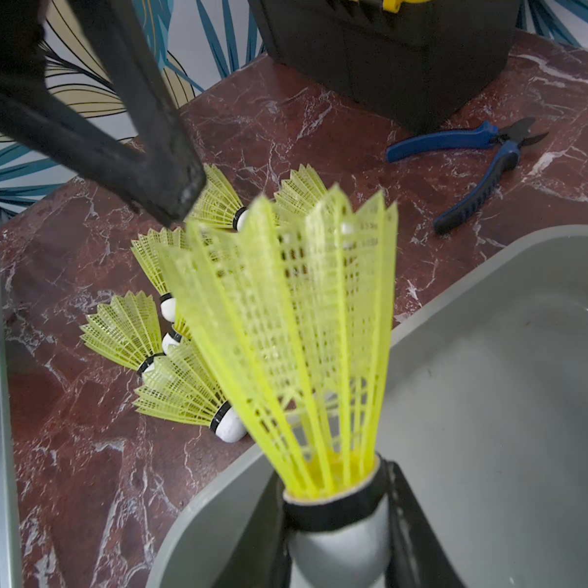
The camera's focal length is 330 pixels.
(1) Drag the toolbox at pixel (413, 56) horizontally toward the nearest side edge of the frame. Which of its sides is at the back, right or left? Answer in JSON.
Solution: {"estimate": "left"}
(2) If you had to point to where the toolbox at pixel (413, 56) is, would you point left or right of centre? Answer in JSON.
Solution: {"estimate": "right"}
